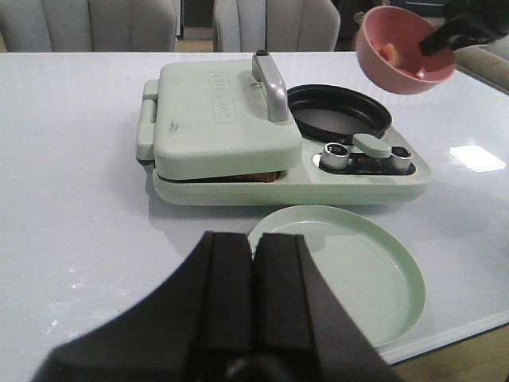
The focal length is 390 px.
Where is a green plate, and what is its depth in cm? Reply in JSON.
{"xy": [370, 272], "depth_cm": 41.4}
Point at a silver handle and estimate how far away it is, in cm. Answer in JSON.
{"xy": [266, 72], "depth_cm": 46.3}
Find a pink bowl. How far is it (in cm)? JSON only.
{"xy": [386, 24], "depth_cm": 53.9}
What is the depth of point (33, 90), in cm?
67.9
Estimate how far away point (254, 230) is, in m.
0.42
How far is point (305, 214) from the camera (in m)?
0.46
